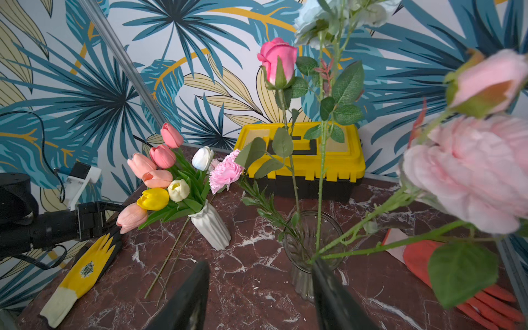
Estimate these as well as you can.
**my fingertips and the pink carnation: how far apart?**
16.1cm.

